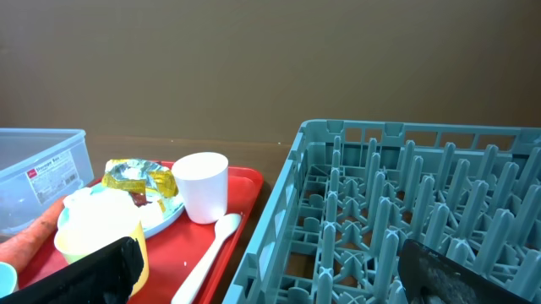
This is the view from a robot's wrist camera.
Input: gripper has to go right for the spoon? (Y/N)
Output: N.
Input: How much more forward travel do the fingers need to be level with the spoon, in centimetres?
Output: 22.0
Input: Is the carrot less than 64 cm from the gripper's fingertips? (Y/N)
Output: Y.
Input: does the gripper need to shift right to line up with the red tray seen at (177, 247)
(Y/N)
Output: N.
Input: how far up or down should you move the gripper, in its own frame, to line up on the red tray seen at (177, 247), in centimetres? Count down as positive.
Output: 18.5
